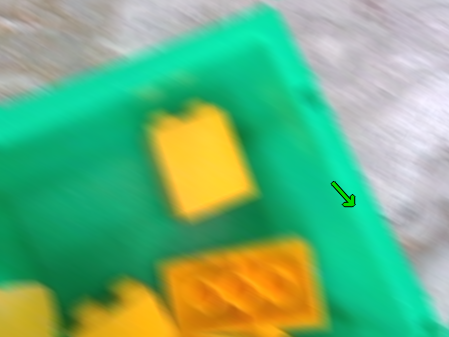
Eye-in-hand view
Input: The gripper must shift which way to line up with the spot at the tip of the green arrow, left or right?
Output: Right
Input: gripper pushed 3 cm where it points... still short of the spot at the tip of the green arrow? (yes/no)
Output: Yes
